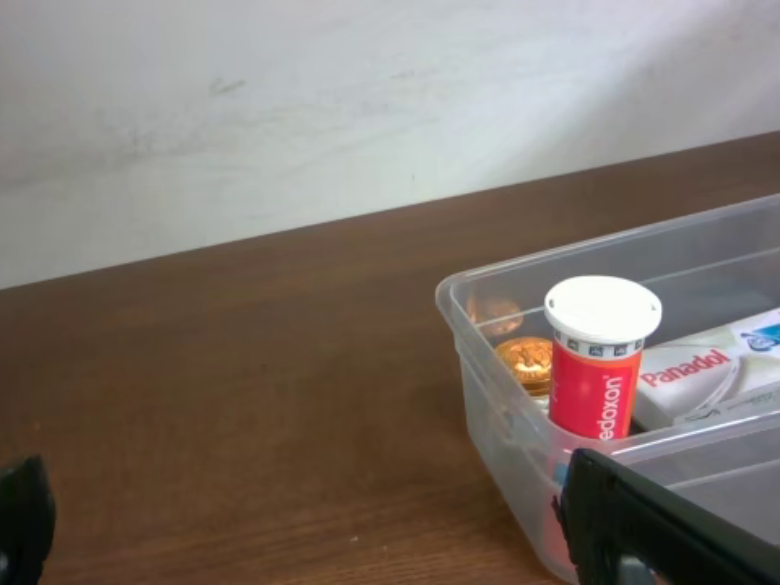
Input: The white cap at (x=600, y=307), left or right of the fingertips, and how much (inches)?
Output: 3.8 to the right
Input: From the wrist camera view, how far is the container at (x=730, y=262) from the fingertips (inches)? Leave out the unit.
Output: 12.7
Input: How far should the end effector advance along its axis to be level with the white cap at (x=600, y=307) (inches)? Leave out the unit.
Output: 3.3
